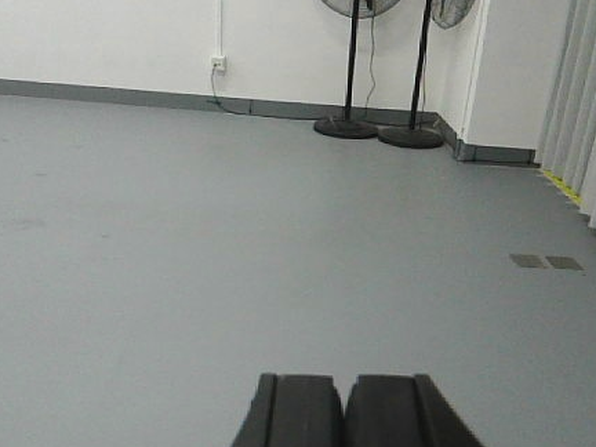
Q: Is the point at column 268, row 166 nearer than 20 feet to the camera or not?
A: Yes
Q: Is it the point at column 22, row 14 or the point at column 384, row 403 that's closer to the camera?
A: point at column 384, row 403
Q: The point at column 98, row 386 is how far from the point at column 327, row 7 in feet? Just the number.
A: 9.7
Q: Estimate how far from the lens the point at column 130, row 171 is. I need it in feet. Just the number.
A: 10.2
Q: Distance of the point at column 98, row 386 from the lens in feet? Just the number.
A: 5.3
